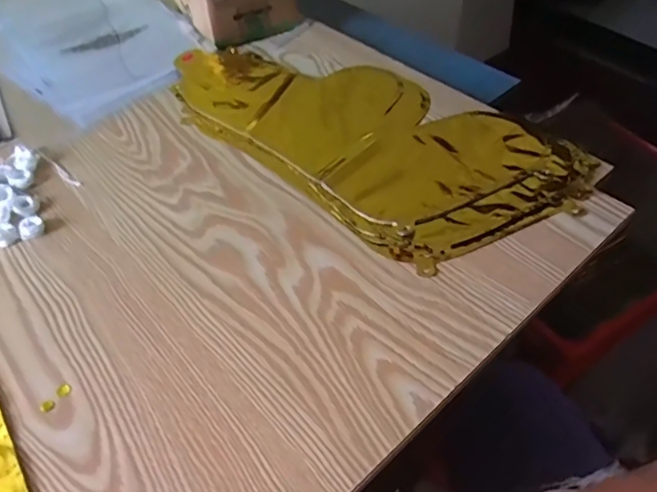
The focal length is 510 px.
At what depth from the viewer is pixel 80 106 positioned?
0.607m

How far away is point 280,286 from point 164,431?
0.138m

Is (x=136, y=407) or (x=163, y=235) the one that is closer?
(x=136, y=407)

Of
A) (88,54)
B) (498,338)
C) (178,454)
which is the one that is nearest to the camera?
(178,454)

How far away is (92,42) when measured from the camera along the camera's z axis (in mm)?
700

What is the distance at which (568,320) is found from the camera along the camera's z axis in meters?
0.736

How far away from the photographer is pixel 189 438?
33.6 cm

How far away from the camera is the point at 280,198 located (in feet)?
1.598

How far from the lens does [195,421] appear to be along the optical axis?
1.125 ft

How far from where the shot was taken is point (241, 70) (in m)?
0.637

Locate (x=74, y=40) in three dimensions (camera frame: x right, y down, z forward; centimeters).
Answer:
(-34.5, -28.0, 70.7)

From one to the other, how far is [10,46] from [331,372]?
657 millimetres

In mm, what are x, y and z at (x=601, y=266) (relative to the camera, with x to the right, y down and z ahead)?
(443, 34, 814)

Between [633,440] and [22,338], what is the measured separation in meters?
1.171

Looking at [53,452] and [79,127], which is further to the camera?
[79,127]

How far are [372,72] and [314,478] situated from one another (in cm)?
47.7

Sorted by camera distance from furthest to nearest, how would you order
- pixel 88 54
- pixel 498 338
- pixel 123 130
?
1. pixel 88 54
2. pixel 123 130
3. pixel 498 338

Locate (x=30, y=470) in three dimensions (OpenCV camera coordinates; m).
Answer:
(-0.191, 0.144, 0.327)

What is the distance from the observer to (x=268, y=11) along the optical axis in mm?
664

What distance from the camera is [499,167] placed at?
1.652ft

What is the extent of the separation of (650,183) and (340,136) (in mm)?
693

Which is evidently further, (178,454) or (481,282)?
(481,282)

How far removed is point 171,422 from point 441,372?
188mm
